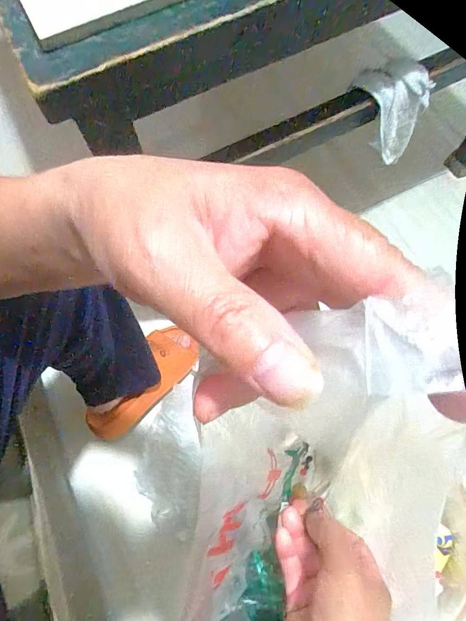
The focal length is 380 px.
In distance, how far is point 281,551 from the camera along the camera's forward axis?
0.291 meters

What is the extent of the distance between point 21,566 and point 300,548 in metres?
0.286

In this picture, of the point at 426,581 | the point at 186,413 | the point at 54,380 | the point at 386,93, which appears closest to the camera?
the point at 426,581

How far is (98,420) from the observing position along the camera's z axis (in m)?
0.660

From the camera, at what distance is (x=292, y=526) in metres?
0.297

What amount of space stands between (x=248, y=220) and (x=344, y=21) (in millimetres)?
397

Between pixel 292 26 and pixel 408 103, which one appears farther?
pixel 408 103

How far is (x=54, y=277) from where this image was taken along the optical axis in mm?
183

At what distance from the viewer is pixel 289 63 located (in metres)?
0.411

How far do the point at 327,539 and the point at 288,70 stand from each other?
0.455 meters

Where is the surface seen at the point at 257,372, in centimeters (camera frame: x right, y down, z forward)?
(0.6, 1.6, 9.5)

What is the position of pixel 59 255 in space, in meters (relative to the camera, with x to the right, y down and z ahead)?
(-0.072, -0.023, 0.158)

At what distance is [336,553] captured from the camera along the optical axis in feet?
0.864

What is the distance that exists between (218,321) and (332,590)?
24.3 centimetres

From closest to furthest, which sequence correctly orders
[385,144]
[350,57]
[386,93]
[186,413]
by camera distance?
[350,57], [386,93], [385,144], [186,413]

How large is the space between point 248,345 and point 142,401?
0.620m

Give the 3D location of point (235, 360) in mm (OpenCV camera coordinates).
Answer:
(1, 13, 97)

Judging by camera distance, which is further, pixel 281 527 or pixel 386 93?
pixel 386 93

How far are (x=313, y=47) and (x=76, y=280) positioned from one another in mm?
378

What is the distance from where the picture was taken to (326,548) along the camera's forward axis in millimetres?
268

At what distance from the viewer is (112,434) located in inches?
27.01

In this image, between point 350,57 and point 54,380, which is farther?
point 54,380

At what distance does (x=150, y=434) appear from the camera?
71.5 centimetres
